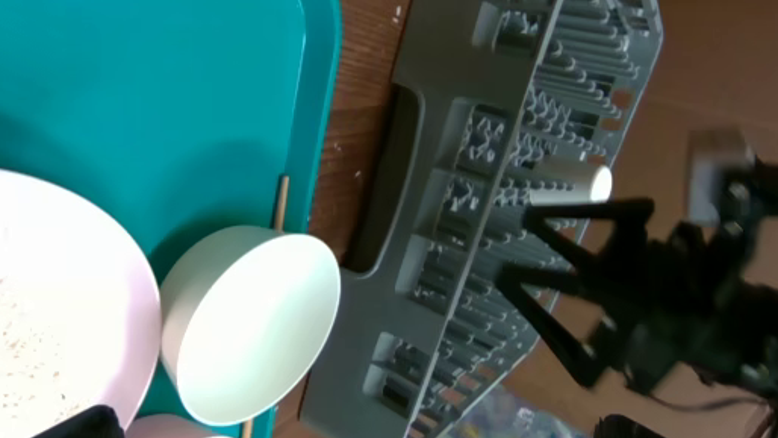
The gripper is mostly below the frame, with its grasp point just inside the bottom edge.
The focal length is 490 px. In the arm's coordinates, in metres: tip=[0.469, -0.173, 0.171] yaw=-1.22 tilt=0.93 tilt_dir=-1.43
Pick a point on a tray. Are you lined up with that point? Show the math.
Tray: pixel (140, 93)
Spot straight below the gripper: (5, 193)
Error right in the picture ≈ 0.069 m
Error up in the picture ≈ 0.015 m
Picture right, in the arm's axes = (cos(yaw), sin(yaw)) = (cos(-1.22), sin(-1.22)) = (0.344, -0.939)
Picture up, in the arm's axes = (-sin(yaw), cos(yaw)) = (0.939, 0.344)
Move = error right * picture right + error up * picture up = 0.069 * (0.344, -0.939) + 0.015 * (0.939, 0.344) = (0.038, -0.060) m
Goal = tip + move = (0.469, -0.173) + (0.038, -0.060) = (0.507, -0.233) m
Length of the move = sqrt(0.038^2 + (-0.060)^2) = 0.071 m
Lined up (within 0.02 m)? 0.071 >= 0.02, so no
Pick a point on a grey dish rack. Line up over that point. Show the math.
Grey dish rack: pixel (527, 58)
Spot straight below the gripper: (5, 193)
Error right in the picture ≈ 0.283 m
Error up in the picture ≈ 0.004 m
Picture right, in the arm's axes = (cos(yaw), sin(yaw)) = (cos(-1.22), sin(-1.22)) = (0.344, -0.939)
Picture up, in the arm's axes = (-sin(yaw), cos(yaw)) = (0.939, 0.344)
Move = error right * picture right + error up * picture up = 0.283 * (0.344, -0.939) + 0.004 * (0.939, 0.344) = (0.101, -0.264) m
Goal = tip + move = (0.469, -0.173) + (0.101, -0.264) = (0.570, -0.437) m
Length of the move = sqrt(0.101^2 + (-0.264)^2) = 0.283 m
Lined up to begin with (within 0.02 m)? 0.283 >= 0.02, so no
